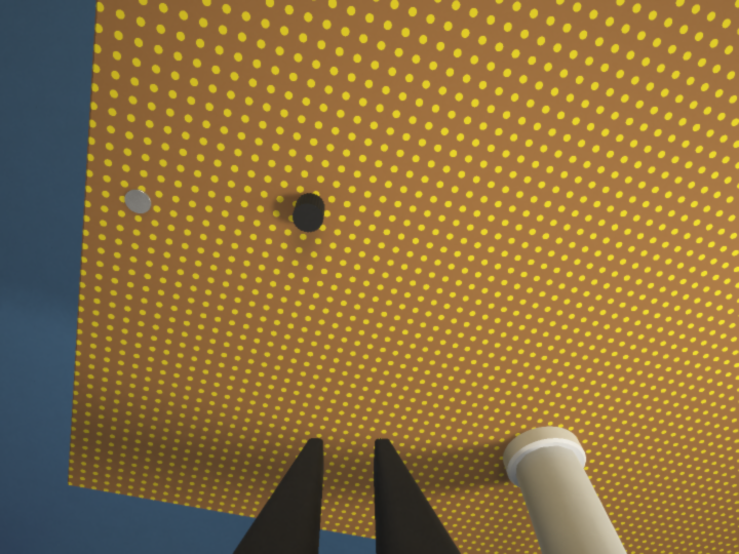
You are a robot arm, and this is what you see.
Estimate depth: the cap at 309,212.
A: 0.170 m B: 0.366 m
B
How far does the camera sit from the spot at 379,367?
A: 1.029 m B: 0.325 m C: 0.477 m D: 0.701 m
C
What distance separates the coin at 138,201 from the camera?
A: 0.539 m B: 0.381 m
B
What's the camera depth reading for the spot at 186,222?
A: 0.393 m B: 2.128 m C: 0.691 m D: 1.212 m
A
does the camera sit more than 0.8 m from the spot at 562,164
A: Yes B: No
B
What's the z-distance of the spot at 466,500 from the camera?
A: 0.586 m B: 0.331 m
A
